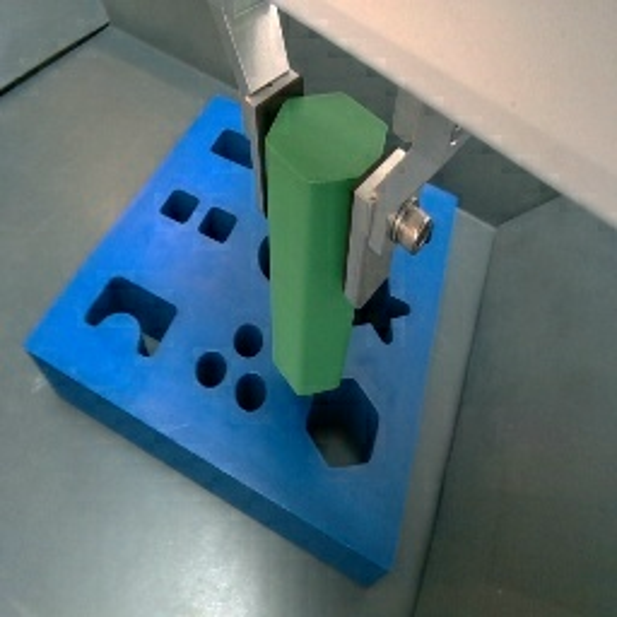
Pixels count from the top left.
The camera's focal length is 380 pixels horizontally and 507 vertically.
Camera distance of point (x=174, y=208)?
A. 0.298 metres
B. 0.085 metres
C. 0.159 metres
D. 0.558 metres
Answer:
A
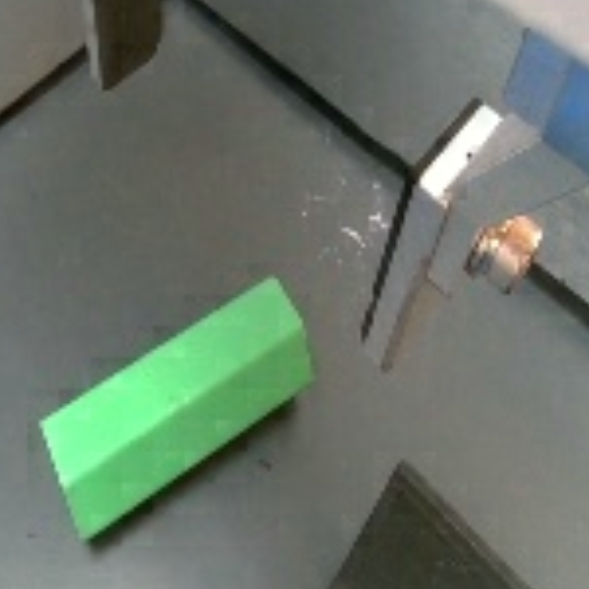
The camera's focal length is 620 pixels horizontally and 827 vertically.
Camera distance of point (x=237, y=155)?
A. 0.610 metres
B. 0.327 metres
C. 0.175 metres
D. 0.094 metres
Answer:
B
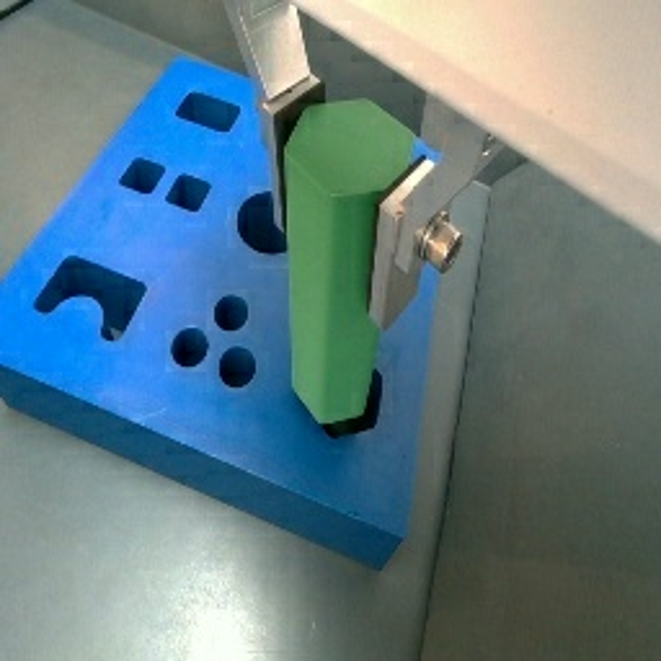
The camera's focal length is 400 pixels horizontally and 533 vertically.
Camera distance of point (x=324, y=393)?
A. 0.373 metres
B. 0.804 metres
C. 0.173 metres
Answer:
C
